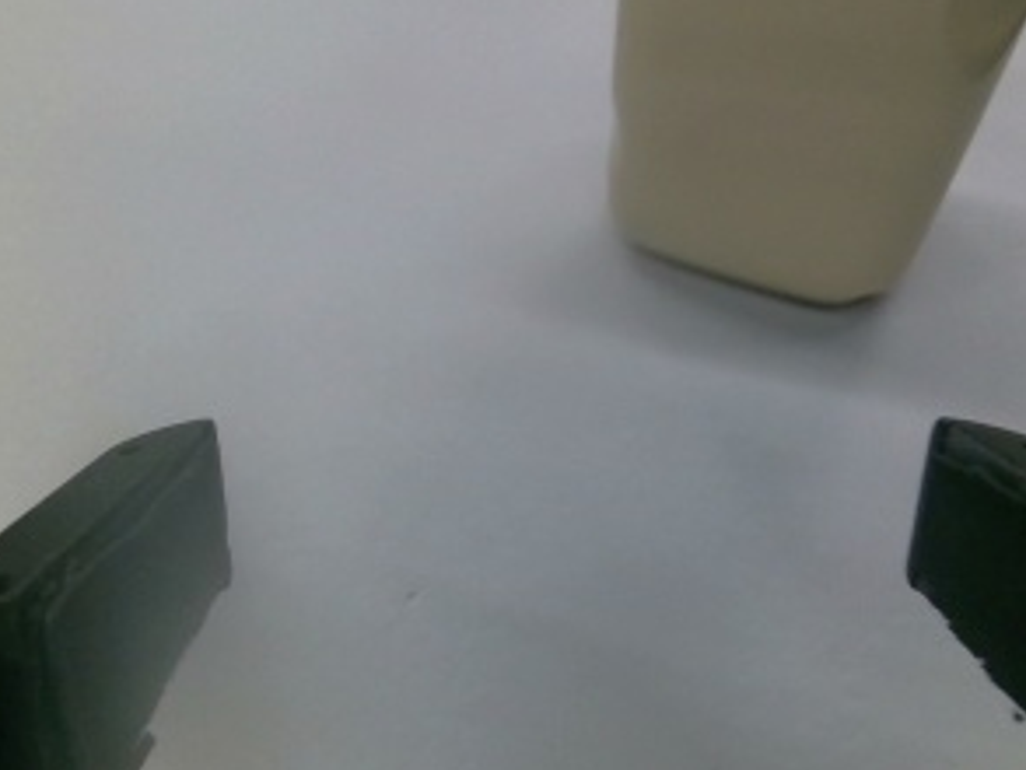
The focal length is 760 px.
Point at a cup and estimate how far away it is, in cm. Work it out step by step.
Location: (789, 124)
Opposite edges: (614, 141), (968, 141)
Size in pixels = 968 − 614 = 354 px
Real size ≈ 7.8 cm
Distance = focal length × real size / size in pixels = 760 × 7.8 / 354 = 16.7 cm
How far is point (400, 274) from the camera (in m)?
0.21
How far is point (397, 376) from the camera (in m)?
0.19
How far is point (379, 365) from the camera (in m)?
0.19
